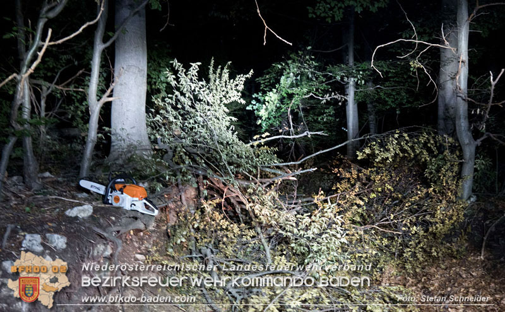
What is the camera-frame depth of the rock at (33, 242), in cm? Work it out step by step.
Edges: (21, 247), (43, 247)
Actual size across the line of sight ~ 21.5 cm
Size in pixels = 43 - 21 = 22 px
Focal length ~ 350 px
Distance from the camera = focal length * actual size / size in pixels = 350 * 21.5 / 22 = 342.0 cm
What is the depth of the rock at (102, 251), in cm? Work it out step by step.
Edges: (93, 251), (112, 251)
Actual size across the line of sight ~ 22.4 cm
Size in pixels = 112 - 93 = 19 px
Distance from the camera = focal length * actual size / size in pixels = 350 * 22.4 / 19 = 412.6 cm
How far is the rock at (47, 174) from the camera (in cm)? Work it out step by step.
Edges: (39, 176), (54, 176)
Actual size across the line of sight ~ 21.6 cm
Size in pixels = 54 - 39 = 15 px
Distance from the camera = focal length * actual size / size in pixels = 350 * 21.6 / 15 = 504.0 cm
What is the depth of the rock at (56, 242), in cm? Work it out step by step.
Edges: (46, 239), (66, 239)
Actual size across the line of sight ~ 21.3 cm
Size in pixels = 66 - 46 = 20 px
Distance from the camera = focal length * actual size / size in pixels = 350 * 21.3 / 20 = 372.8 cm
